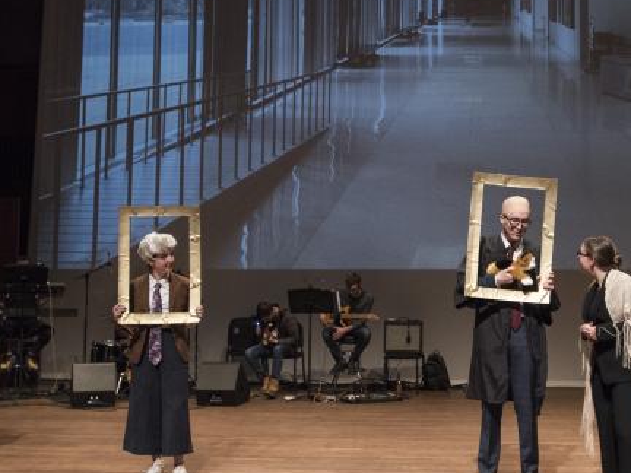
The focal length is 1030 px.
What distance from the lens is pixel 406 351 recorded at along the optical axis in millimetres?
8225

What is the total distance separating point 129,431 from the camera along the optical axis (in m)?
5.15

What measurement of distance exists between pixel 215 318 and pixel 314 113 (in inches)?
82.1

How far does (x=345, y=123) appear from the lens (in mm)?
9348

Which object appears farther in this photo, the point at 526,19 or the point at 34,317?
the point at 526,19

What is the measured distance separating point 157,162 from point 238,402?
8.28 feet

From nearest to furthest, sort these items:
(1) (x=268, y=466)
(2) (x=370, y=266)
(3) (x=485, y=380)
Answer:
(3) (x=485, y=380)
(1) (x=268, y=466)
(2) (x=370, y=266)

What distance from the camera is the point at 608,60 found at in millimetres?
8896

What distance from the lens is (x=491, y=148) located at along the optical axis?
8.77 m

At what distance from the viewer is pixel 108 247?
9.03 metres

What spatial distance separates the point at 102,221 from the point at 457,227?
3057mm

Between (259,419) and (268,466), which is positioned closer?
(268,466)

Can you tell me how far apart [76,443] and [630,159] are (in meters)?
4.90

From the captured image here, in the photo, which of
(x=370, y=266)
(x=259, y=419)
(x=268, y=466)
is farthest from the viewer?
(x=370, y=266)

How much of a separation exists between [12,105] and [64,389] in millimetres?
3064

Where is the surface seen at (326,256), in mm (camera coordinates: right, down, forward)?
(97, 163, 8608)

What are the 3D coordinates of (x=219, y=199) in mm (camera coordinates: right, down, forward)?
(-820, -325, 9074)

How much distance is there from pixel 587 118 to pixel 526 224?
14.0ft

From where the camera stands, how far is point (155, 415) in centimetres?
514

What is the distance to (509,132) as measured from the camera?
29.0 ft

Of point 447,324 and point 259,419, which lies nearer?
point 259,419

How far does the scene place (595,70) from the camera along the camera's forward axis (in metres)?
8.93

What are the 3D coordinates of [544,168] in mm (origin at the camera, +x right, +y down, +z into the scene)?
(1925, -572, 8527)
